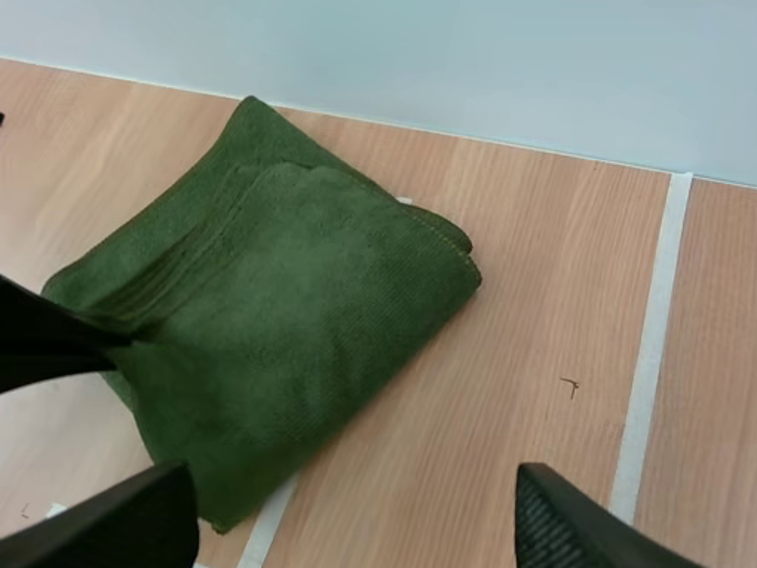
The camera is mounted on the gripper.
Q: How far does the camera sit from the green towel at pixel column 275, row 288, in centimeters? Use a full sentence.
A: Relative to the camera, the green towel at pixel column 275, row 288 sits at a depth of 31.8cm.
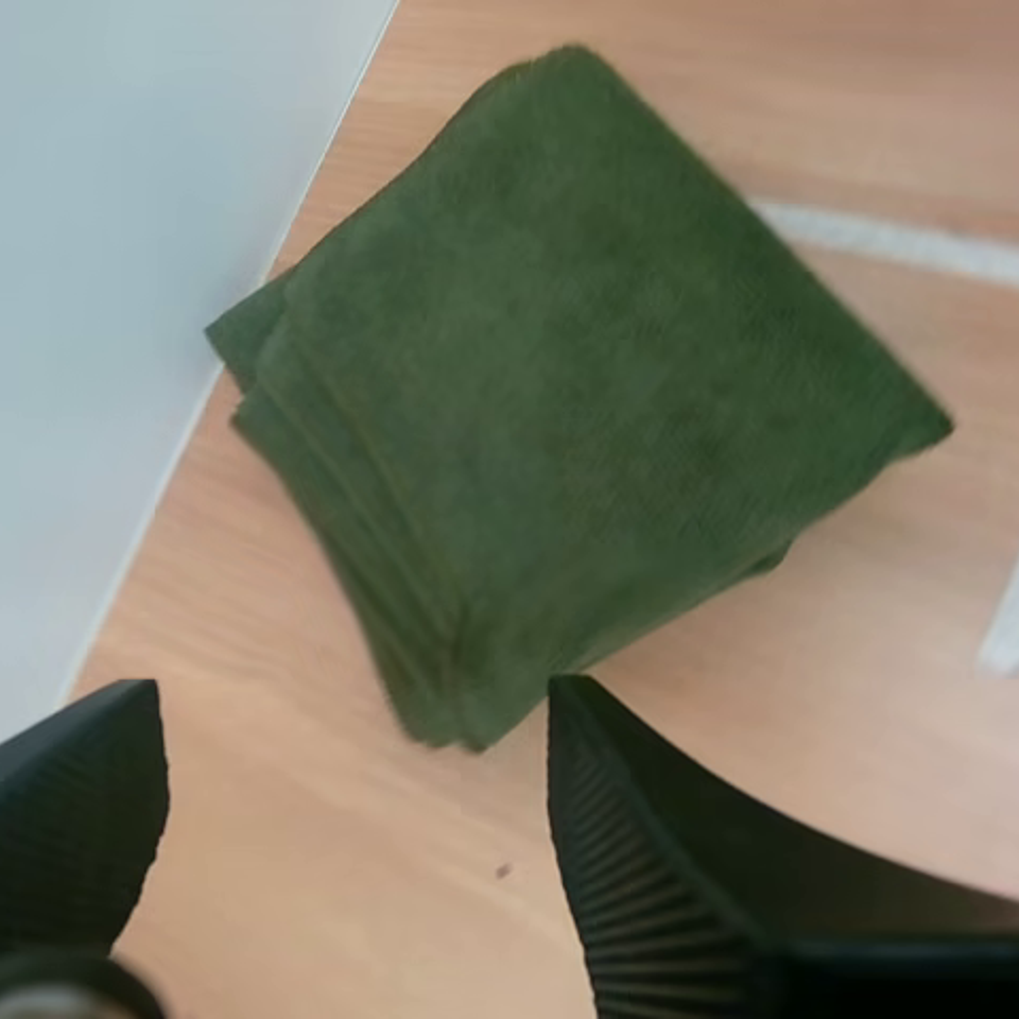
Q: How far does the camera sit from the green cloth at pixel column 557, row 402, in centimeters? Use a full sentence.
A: Relative to the camera, the green cloth at pixel column 557, row 402 sits at a depth of 27.2cm.
